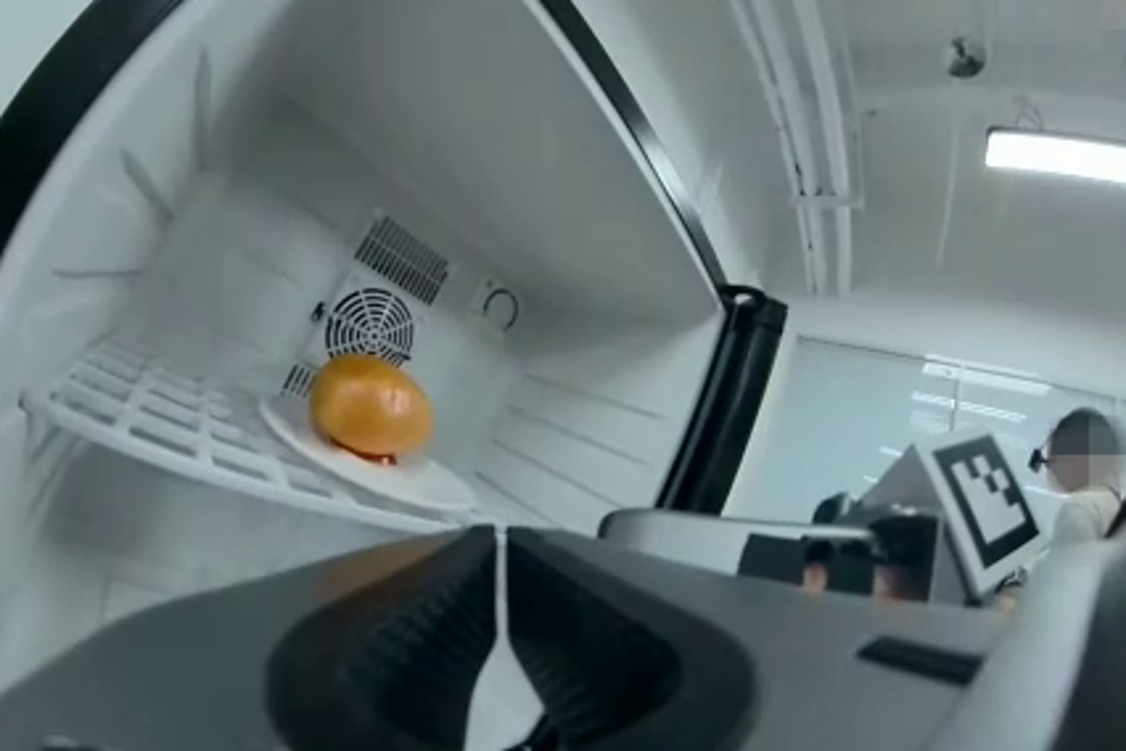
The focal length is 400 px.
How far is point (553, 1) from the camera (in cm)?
15.4
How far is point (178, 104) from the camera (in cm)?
10.6
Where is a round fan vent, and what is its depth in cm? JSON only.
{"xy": [368, 321], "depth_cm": 33.6}
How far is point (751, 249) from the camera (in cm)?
225.8
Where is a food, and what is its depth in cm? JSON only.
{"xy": [368, 405], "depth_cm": 23.0}
